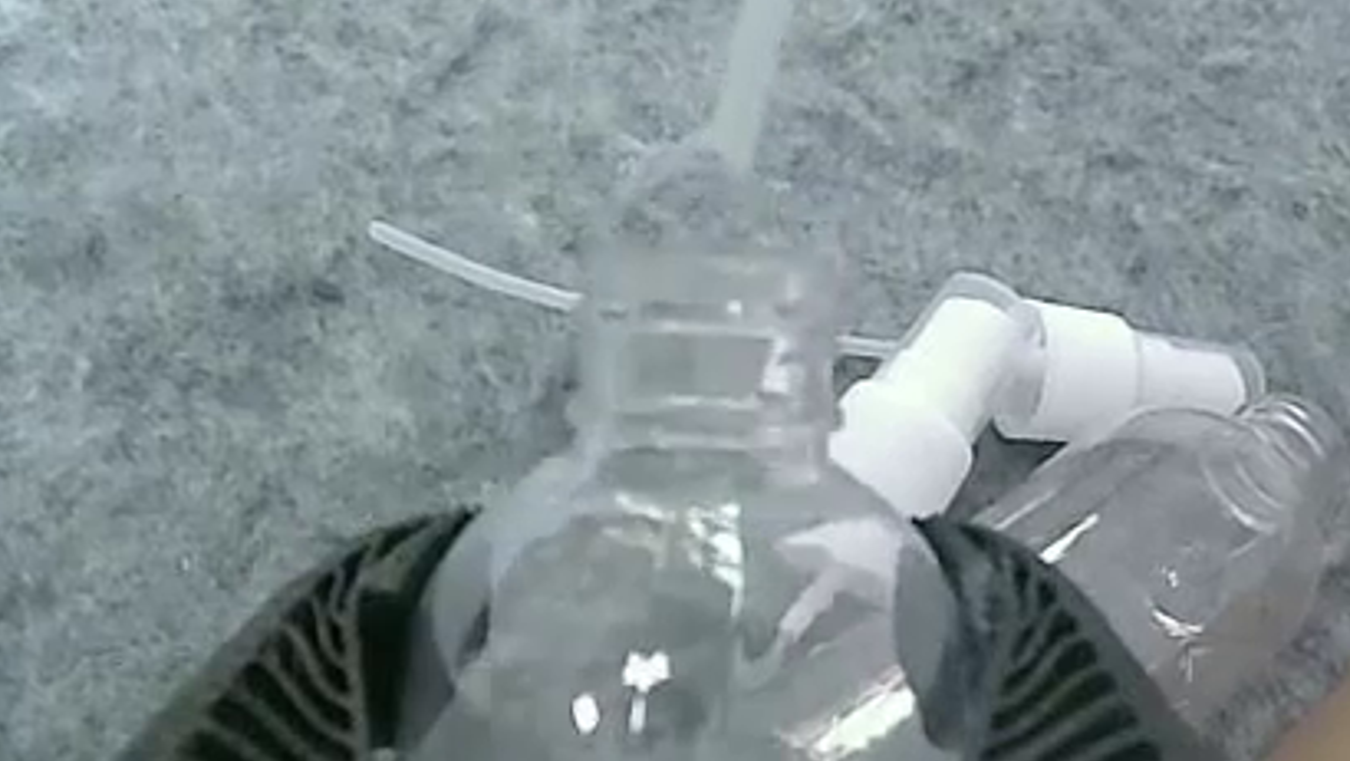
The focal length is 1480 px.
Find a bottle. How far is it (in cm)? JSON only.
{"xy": [1183, 522], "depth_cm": 25.7}
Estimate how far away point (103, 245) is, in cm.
22.3
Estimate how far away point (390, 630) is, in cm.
11.0
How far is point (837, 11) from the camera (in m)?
0.295
